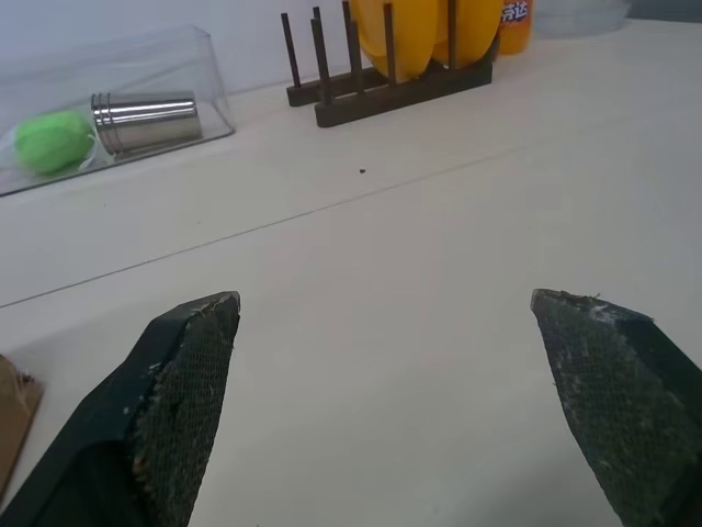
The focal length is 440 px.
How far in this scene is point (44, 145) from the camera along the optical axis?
38.5 cm

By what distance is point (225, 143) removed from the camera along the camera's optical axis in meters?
0.427

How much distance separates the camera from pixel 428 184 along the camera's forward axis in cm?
29.6

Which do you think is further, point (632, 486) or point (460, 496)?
point (460, 496)

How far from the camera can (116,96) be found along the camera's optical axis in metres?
0.408

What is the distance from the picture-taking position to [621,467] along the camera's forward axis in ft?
0.230

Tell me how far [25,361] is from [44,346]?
0.033 feet

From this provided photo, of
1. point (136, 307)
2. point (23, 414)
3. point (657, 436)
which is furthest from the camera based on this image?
point (136, 307)

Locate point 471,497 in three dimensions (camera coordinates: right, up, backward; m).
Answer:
(0.034, -0.065, -0.120)

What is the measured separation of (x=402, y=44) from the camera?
42.3 centimetres

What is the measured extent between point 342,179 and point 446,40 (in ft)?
0.832

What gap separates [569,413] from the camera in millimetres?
87

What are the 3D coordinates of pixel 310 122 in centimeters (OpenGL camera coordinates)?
(-4.1, 14.9, -44.9)

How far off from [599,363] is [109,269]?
0.269 m

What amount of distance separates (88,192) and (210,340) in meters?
0.361

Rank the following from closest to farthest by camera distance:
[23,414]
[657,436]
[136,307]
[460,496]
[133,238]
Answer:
[657,436] → [460,496] → [23,414] → [136,307] → [133,238]

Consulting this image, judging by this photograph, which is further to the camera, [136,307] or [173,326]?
[136,307]

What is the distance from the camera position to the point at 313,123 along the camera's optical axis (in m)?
0.445

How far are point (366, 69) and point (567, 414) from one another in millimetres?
505

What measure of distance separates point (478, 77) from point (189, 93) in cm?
30.4

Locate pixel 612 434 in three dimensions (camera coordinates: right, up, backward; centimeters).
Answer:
(4.5, -2.9, -7.2)

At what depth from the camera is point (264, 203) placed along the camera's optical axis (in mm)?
306
